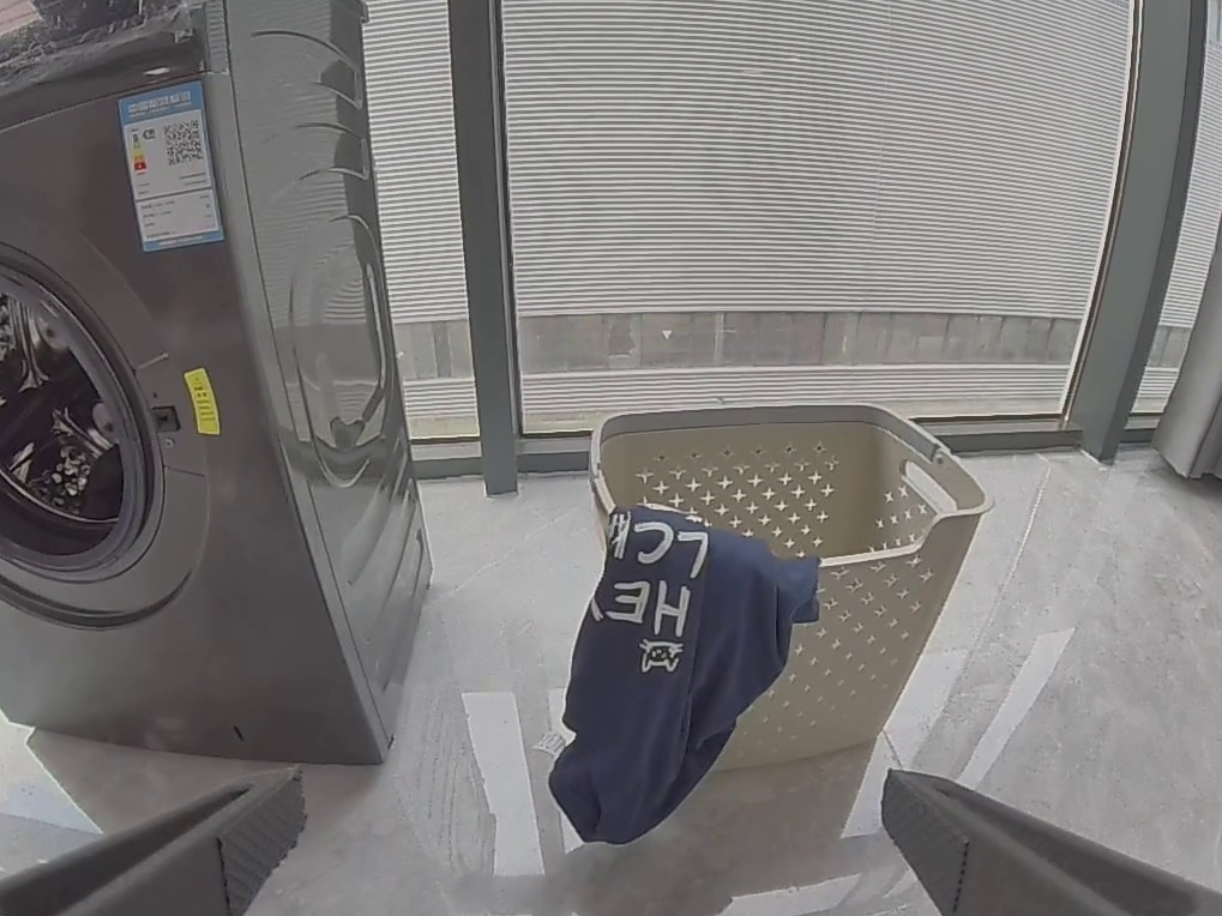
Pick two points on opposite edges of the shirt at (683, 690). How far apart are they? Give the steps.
Actual span: about 16.0 cm
Edges: (571, 659), (749, 709)
Apparent span = sqrt((749 - 571)^2 + (709 - 659)^2) = 185 px
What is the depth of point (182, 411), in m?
0.456
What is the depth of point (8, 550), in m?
0.520
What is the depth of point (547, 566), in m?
1.041
